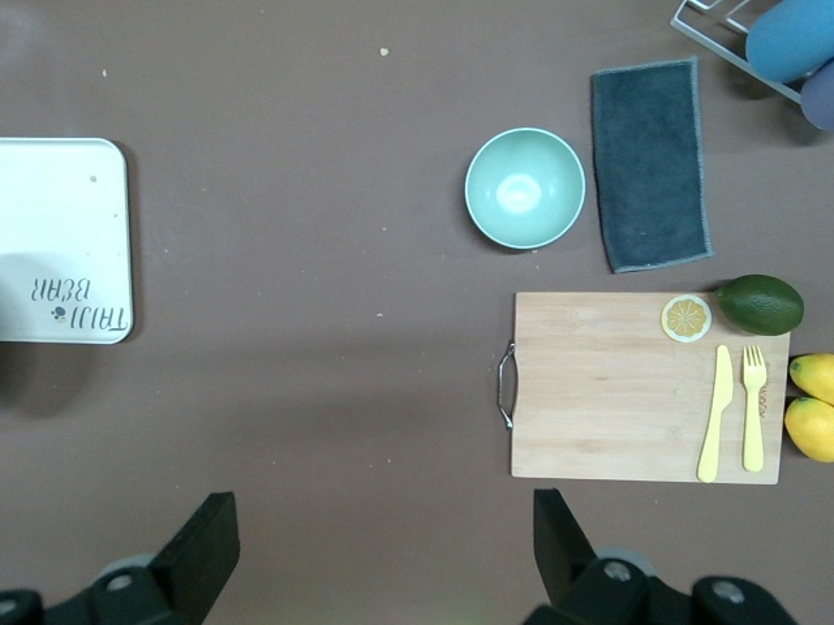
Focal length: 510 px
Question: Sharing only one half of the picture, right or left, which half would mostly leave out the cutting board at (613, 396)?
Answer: left

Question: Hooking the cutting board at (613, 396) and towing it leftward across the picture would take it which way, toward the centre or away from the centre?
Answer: toward the centre

